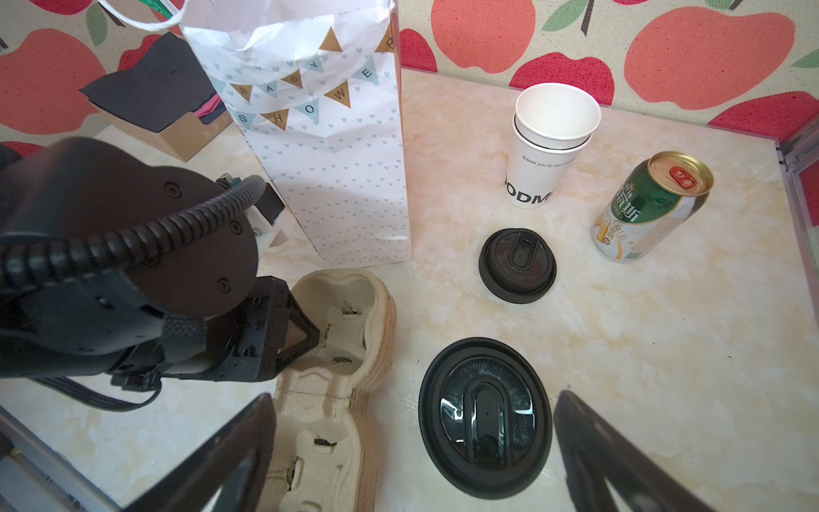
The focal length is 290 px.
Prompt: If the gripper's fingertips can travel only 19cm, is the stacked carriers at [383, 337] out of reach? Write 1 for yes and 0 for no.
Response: 0

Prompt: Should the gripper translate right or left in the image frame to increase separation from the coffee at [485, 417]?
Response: Left.

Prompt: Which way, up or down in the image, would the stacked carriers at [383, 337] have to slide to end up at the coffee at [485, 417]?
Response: Down.

